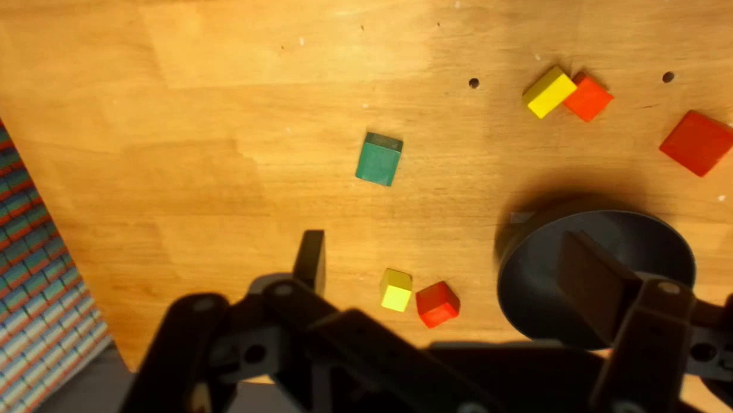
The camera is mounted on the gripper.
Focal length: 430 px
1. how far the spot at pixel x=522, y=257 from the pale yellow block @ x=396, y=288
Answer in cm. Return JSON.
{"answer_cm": 14.2}
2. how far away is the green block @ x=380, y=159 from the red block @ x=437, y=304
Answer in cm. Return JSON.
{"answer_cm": 18.7}
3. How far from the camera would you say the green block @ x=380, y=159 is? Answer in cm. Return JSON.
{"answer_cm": 41.5}
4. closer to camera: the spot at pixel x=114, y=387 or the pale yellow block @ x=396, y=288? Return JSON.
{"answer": "pale yellow block @ x=396, y=288"}
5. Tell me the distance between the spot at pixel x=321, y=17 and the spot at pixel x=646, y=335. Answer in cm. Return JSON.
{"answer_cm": 36.6}
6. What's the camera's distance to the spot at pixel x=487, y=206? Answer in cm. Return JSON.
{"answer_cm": 45.4}
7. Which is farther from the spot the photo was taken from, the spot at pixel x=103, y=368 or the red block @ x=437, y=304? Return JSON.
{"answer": "spot at pixel x=103, y=368"}
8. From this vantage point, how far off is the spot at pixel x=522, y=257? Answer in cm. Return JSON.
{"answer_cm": 46.9}
